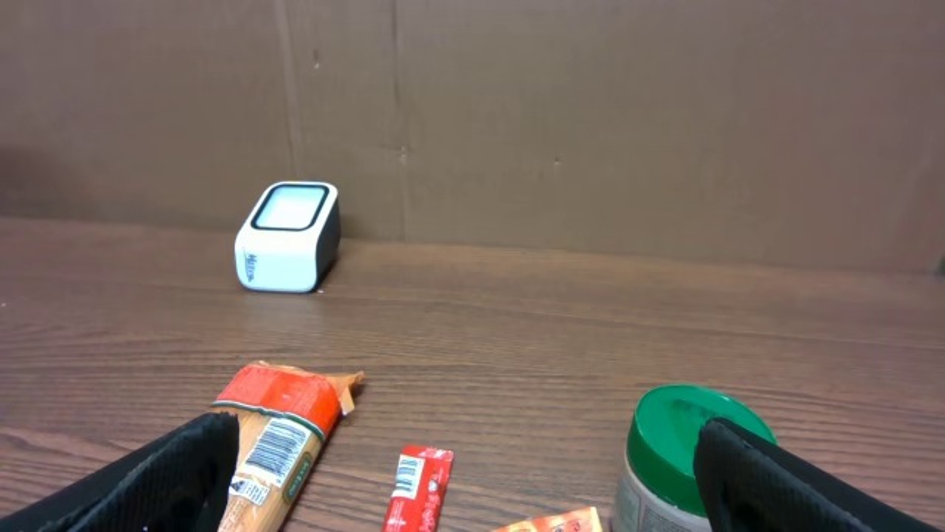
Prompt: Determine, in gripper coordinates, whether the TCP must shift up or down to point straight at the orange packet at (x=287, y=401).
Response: down

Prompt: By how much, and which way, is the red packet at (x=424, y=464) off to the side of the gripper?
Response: left 0.029 m

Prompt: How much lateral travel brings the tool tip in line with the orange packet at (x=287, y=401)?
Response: left 0.123 m

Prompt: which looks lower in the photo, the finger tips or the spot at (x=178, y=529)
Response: the spot at (x=178, y=529)

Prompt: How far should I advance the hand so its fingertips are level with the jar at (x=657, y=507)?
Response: roughly 0.085 m

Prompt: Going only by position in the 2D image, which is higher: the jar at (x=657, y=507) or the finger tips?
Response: the finger tips

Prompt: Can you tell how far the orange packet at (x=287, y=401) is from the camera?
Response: roughly 0.320 m

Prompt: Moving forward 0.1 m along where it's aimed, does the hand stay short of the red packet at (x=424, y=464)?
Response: yes

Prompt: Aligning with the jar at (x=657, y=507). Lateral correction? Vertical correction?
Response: right 0.089 m; down 0.126 m

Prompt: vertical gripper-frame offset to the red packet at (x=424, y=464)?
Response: down 0.170 m

